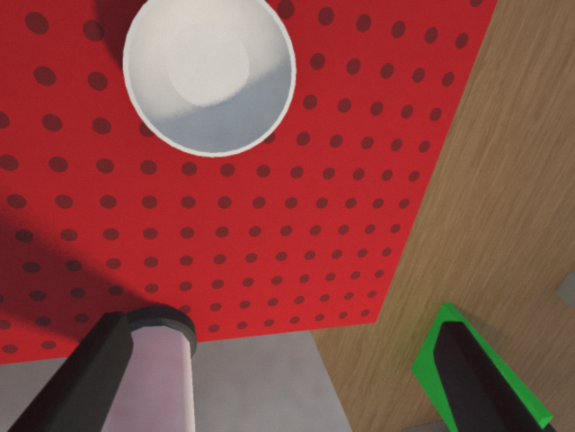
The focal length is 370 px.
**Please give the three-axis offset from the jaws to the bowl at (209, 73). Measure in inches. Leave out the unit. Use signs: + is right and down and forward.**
-2.3, -1.0, 9.0

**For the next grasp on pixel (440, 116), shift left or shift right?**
right

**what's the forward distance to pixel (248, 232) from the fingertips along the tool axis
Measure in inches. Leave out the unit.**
9.7

